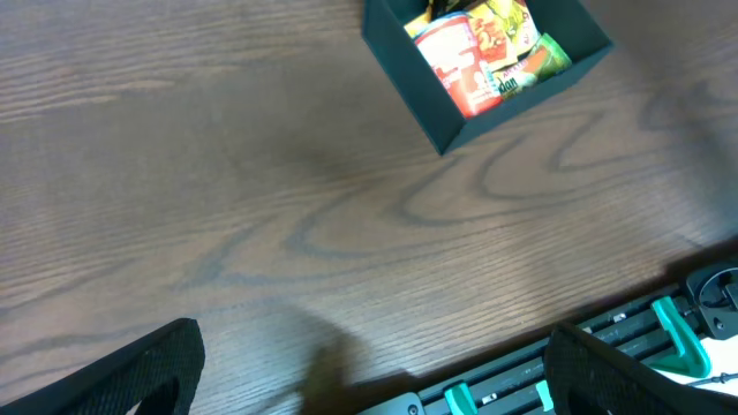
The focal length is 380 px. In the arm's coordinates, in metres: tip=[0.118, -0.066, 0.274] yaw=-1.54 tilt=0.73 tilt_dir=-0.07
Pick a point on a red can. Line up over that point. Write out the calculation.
Red can: at (446, 44)
Spot straight below the gripper: (342, 316)
Gap right in the image ≈ 0.100 m
Gap up in the image ≈ 0.280 m
Image right, in the arm's axes = (cos(yaw), sin(yaw)) = (cos(-1.54), sin(-1.54)) = (0.031, -1.000)
Image up, in the arm's axes = (-sin(yaw), cos(yaw)) = (1.000, 0.031)
Move = gap right · image right + gap up · image up = 0.100 · (0.031, -1.000) + 0.280 · (1.000, 0.031) = (0.283, -0.091) m
New position = tip + move = (0.118, -0.066) + (0.283, -0.091) = (0.401, -0.157) m
Distance to move = √(0.283² + (-0.091)²) = 0.297 m
Lined up before moving (within 0.02 m)? 0.297 ≥ 0.02, so no
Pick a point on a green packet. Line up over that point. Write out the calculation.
Green packet: at (547, 61)
Spot straight below the gripper: (342, 316)
Gap right in the image ≈ 0.225 m
Gap up in the image ≈ 0.284 m
Image right, in the arm's axes = (cos(yaw), sin(yaw)) = (cos(-1.54), sin(-1.54)) = (0.031, -1.000)
Image up, in the arm's axes = (-sin(yaw), cos(yaw)) = (1.000, 0.031)
Move = gap right · image right + gap up · image up = 0.225 · (0.031, -1.000) + 0.284 · (1.000, 0.031) = (0.291, -0.216) m
New position = tip + move = (0.118, -0.066) + (0.291, -0.216) = (0.409, -0.282) m
Distance to move = √(0.291² + (-0.216)²) = 0.362 m
Lined up before moving (within 0.02 m)? 0.362 ≥ 0.02, so no
